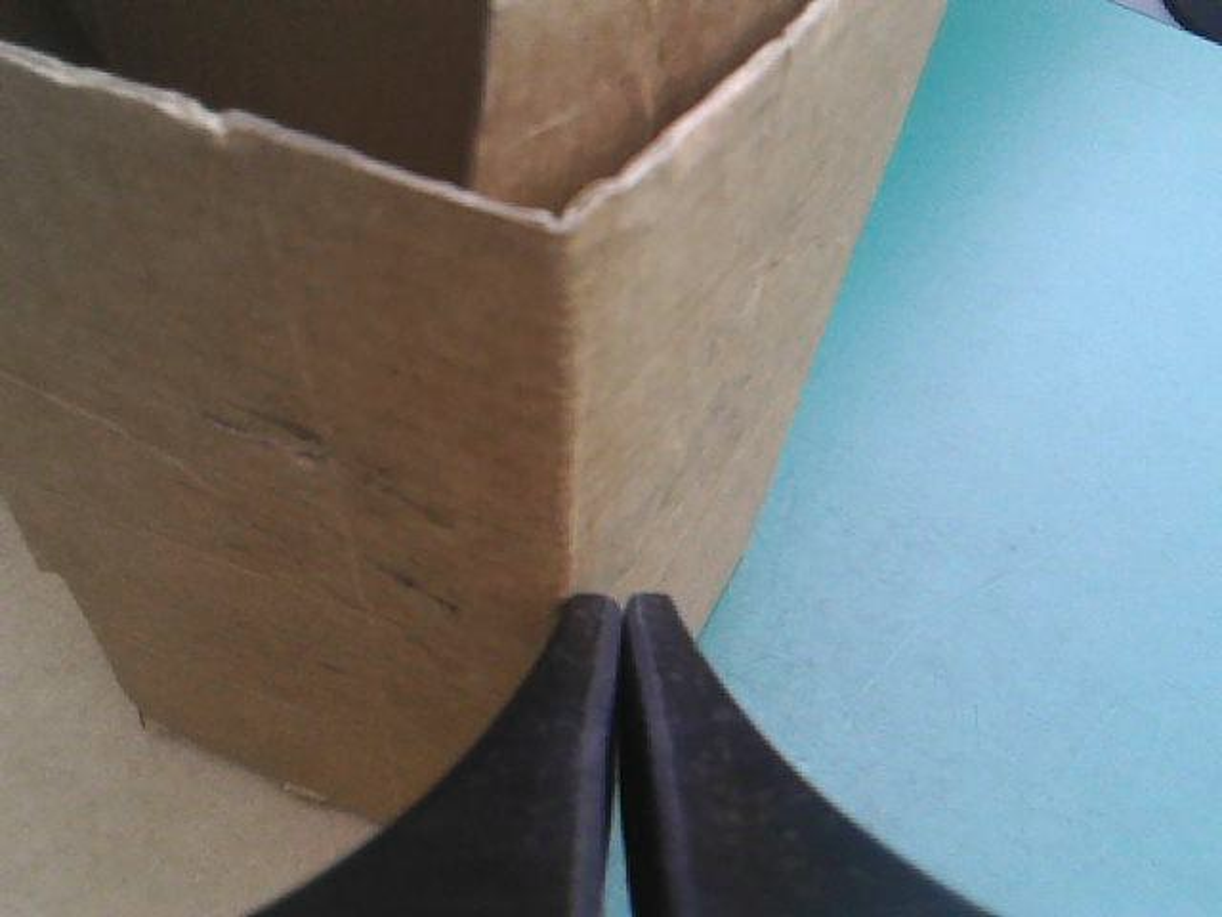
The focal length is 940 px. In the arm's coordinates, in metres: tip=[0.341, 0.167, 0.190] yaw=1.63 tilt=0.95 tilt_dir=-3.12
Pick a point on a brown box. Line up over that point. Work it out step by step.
Brown box: at (340, 409)
Where the gripper would land: (579, 836)
Offset right in the picture ≈ -0.035 m
Offset up in the picture ≈ 0.019 m
Picture right, in the arm's axes = (cos(yaw), sin(yaw)) = (cos(1.63), sin(1.63)) = (-0.059, 0.998)
Picture up, in the arm's axes = (-sin(yaw), cos(yaw)) = (-0.998, -0.059)
Move = offset right × picture right + offset up × picture up = -0.035 × (-0.059, 0.998) + 0.019 × (-0.998, -0.059) = (-0.017, -0.036) m
Goal = tip + move = (0.341, 0.167) + (-0.017, -0.036) = (0.324, 0.131) m
Length of the move = √((-0.017)² + (-0.036)²) = 0.040 m
Lined up before moving (within 0.02 m)? 0.040 ≥ 0.02, so no
